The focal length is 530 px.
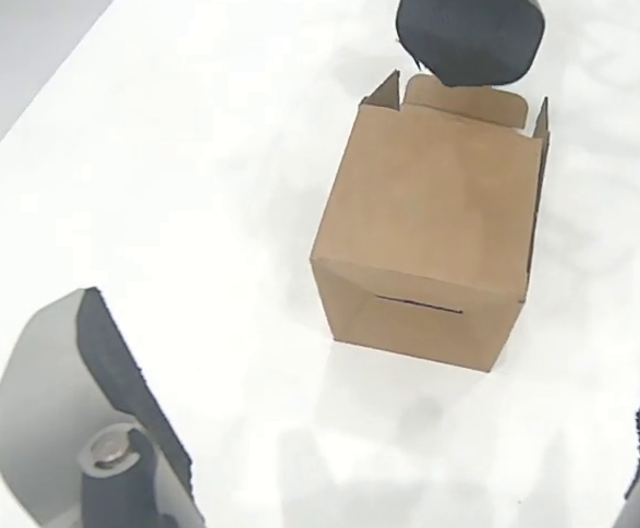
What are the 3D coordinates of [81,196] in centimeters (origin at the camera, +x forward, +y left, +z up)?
(32.9, 13.7, 3.8)

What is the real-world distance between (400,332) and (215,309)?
4.02 inches

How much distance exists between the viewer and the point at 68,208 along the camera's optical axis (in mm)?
325

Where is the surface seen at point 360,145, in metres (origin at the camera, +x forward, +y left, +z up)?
(0.219, -0.017, 0.048)

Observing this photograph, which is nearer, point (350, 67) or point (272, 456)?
point (272, 456)

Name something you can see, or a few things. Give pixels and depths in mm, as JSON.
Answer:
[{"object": "carton", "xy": [430, 213], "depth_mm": 200}]

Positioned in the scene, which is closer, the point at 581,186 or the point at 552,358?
the point at 552,358

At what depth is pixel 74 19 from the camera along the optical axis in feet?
4.837

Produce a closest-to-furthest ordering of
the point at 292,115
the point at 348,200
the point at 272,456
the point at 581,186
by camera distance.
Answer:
the point at 348,200 → the point at 272,456 → the point at 581,186 → the point at 292,115

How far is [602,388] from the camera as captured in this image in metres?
0.233

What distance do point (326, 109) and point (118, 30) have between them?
170mm

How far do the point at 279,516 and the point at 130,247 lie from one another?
167 millimetres

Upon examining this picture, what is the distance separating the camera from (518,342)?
0.824 ft

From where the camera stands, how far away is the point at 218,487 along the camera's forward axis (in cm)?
23.4

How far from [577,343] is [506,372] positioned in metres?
0.041

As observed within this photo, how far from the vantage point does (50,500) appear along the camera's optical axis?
87mm

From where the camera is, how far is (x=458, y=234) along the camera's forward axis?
19.4 cm

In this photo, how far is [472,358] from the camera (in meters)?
0.236
